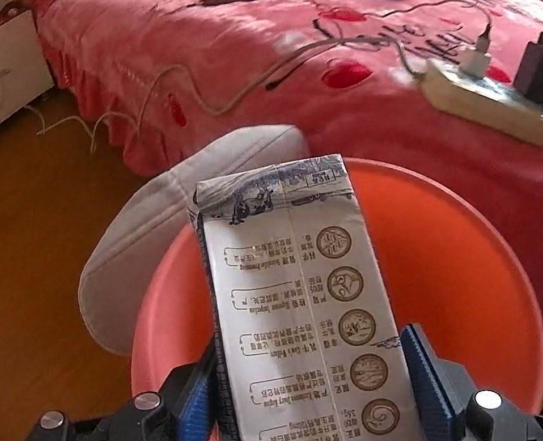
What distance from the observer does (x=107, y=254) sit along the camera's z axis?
22.7 cm

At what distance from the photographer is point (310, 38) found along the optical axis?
1.339ft

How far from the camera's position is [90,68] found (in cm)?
69.2

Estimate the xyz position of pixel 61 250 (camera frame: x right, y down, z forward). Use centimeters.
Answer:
(-54.2, 6.5, 77.2)

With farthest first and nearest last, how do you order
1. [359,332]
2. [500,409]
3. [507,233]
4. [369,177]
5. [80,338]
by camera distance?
[80,338] > [507,233] > [369,177] > [359,332] > [500,409]

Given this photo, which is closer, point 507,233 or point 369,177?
point 369,177

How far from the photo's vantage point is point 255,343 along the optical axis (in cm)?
9.4

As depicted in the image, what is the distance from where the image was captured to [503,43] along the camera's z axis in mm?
461

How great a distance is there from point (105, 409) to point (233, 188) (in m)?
0.642

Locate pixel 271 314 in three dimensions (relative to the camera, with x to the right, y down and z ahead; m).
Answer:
(0.000, 0.027, 0.098)

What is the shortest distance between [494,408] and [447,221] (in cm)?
15.6

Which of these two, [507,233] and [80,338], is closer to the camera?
[507,233]

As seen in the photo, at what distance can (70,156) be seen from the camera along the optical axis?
983mm

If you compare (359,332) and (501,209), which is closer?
(359,332)

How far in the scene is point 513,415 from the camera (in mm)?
56

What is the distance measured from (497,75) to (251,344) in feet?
1.579

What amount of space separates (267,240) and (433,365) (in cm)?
6.2

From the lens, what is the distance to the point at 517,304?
0.158m

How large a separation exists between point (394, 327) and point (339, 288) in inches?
0.80

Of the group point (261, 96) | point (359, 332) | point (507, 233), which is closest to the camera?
point (359, 332)

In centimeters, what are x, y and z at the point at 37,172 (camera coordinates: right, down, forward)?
(-78.5, -17.0, 96.2)

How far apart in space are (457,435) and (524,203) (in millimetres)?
255

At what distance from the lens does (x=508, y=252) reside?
0.553 feet
